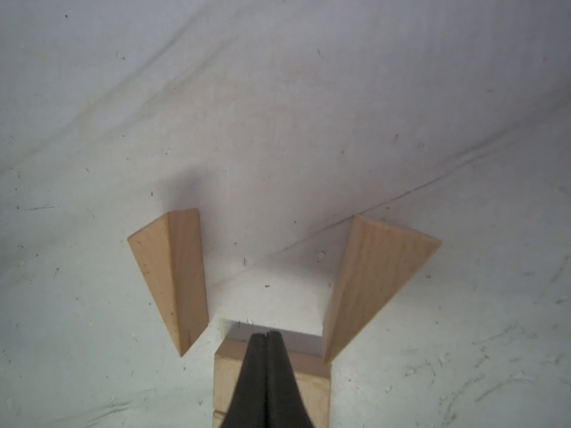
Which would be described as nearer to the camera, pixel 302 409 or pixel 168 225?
pixel 302 409

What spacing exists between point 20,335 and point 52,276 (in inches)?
2.19

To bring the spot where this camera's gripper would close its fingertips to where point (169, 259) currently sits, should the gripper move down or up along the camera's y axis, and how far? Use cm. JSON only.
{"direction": "up", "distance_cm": 2.9}

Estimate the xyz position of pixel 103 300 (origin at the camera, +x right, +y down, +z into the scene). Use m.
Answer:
(-0.121, 0.054, 0.150)

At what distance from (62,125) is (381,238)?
0.663ft

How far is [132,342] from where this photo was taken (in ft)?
0.487

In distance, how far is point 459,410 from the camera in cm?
12.5

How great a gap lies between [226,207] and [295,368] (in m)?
0.086

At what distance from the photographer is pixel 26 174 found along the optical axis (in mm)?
153

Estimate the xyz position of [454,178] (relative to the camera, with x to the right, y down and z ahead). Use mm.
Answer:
(77, -15, 119)

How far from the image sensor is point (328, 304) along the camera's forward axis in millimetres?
129

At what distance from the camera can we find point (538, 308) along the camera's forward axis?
118mm

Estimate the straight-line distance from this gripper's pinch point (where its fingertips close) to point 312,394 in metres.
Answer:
0.045

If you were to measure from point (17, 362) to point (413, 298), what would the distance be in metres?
0.275

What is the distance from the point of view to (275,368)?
0.074m

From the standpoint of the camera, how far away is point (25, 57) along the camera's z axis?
14.7 centimetres

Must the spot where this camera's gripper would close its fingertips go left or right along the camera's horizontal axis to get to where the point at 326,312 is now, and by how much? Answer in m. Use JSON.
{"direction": "right", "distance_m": 0.029}

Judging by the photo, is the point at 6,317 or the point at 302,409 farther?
the point at 6,317

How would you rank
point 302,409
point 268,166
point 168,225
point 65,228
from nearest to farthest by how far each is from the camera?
point 302,409
point 168,225
point 268,166
point 65,228

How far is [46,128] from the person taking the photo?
148mm

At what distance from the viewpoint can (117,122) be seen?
14.0cm

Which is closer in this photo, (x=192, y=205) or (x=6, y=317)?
(x=192, y=205)

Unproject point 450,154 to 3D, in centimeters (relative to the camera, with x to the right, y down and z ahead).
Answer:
(7.5, -2.6, 11.8)

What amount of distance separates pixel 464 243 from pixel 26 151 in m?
0.272

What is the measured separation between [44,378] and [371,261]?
239 mm

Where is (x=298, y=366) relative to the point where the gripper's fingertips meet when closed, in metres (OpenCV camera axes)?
(0.014, 0.024, 0.030)

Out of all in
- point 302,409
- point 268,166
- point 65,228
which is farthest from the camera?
point 65,228
